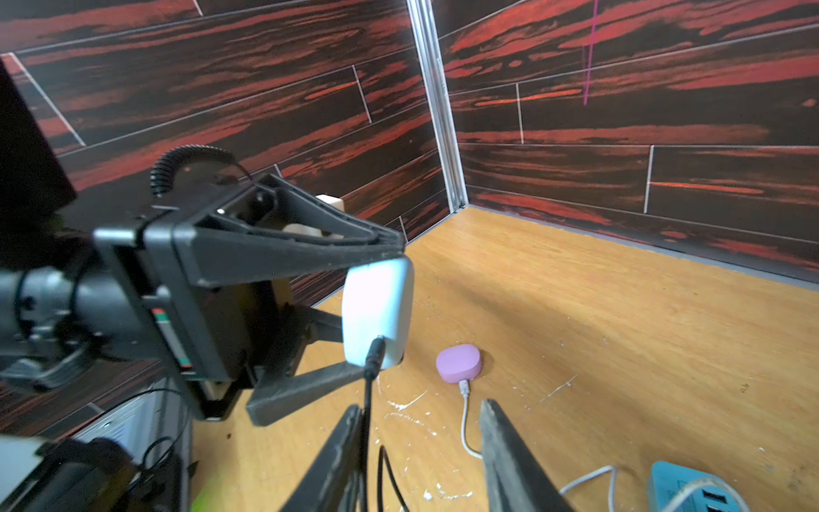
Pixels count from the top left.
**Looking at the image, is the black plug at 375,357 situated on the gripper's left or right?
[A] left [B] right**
[A]

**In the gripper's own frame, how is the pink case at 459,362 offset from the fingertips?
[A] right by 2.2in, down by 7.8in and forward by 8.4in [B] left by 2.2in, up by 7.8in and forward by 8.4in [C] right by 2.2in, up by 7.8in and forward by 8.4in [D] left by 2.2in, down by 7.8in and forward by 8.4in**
[A]

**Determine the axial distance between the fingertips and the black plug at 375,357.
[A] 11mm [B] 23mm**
[B]

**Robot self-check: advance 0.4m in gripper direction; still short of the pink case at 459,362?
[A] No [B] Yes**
[A]

